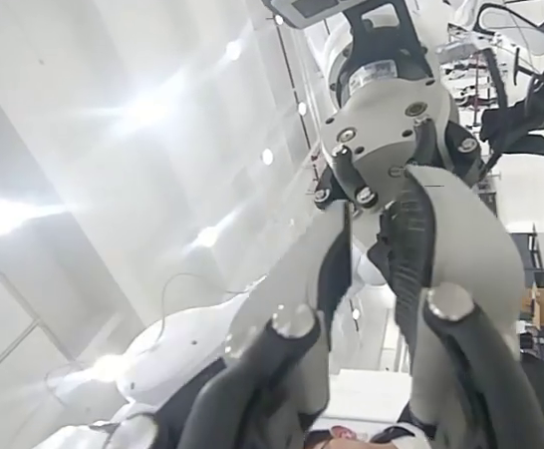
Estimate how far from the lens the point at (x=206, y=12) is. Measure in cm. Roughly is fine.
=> 553 cm.
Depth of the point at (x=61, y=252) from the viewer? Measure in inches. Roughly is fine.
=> 186 in.
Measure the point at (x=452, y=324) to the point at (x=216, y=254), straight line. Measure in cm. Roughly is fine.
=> 572 cm.
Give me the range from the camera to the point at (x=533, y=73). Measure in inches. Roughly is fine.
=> 87 in.
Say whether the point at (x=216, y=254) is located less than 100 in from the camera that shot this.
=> Nope.
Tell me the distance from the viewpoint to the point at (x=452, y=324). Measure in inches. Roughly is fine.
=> 3 in.
